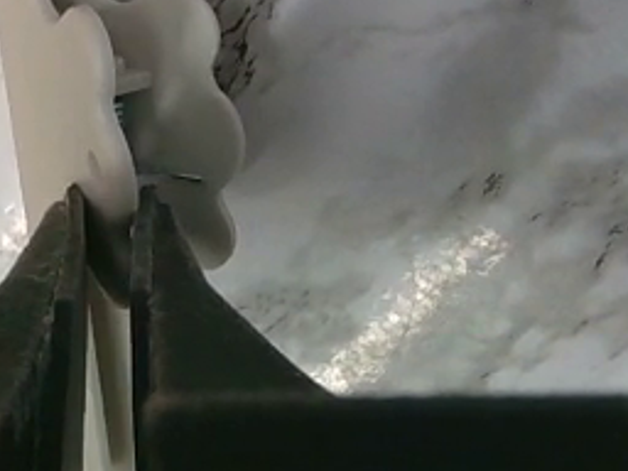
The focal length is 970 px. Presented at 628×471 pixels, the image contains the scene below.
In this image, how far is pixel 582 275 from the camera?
0.533 feet

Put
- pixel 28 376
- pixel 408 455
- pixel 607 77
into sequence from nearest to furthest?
pixel 408 455, pixel 28 376, pixel 607 77

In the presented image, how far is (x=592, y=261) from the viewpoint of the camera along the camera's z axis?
16.1 cm

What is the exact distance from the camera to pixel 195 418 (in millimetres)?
35

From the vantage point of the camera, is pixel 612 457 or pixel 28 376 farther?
pixel 28 376

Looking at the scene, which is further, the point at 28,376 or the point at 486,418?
the point at 28,376

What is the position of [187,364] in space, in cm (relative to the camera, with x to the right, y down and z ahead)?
(-1.2, 1.2, 8.9)

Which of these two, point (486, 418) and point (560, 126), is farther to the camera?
point (560, 126)

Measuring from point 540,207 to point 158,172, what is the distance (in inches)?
2.39

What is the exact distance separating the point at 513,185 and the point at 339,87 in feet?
0.102

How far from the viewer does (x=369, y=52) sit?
152 millimetres

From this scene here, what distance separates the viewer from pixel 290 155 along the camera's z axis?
16.1 centimetres

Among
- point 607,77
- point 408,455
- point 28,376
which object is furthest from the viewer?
point 607,77

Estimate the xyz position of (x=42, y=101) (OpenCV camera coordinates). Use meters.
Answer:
(-0.045, -0.022, 0.155)

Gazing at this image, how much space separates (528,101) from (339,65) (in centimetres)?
2.9

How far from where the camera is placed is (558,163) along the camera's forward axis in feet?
0.508

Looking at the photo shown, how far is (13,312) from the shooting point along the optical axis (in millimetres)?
99

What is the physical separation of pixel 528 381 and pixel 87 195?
8.0cm

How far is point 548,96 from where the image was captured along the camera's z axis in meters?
0.150

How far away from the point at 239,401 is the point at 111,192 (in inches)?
4.40

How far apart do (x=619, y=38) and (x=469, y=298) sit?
0.159ft

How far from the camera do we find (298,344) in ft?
0.582

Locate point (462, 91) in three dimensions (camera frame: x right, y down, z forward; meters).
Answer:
(0.022, -0.022, 0.152)
